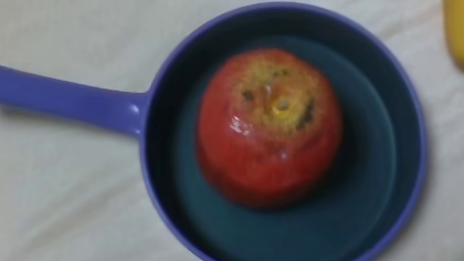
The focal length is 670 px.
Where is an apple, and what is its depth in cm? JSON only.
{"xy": [269, 128], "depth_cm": 29.5}
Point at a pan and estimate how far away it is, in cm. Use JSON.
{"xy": [375, 215], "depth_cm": 35.2}
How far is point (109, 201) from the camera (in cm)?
35.1
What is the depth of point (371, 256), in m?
0.325
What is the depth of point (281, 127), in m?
0.295
